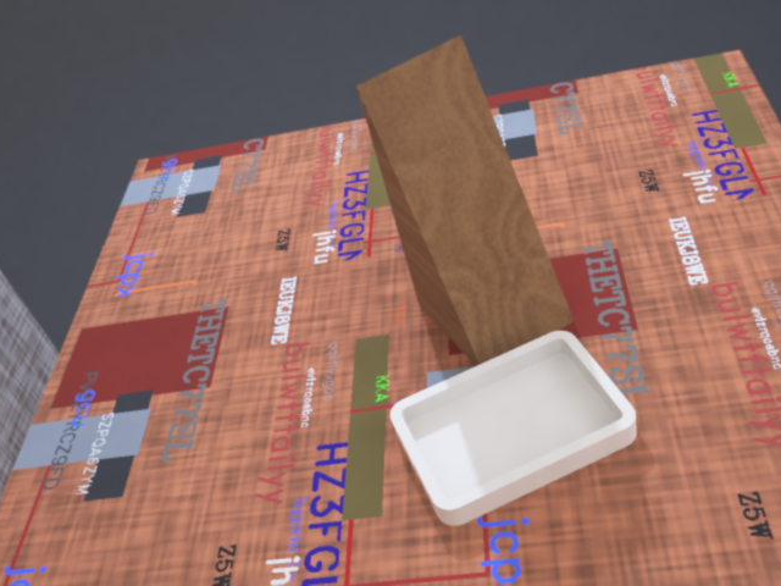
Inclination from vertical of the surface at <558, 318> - 25°
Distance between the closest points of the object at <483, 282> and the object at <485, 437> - 0.2 in
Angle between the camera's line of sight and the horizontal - 42°
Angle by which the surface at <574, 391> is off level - 0°
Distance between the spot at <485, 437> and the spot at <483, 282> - 3.5 in
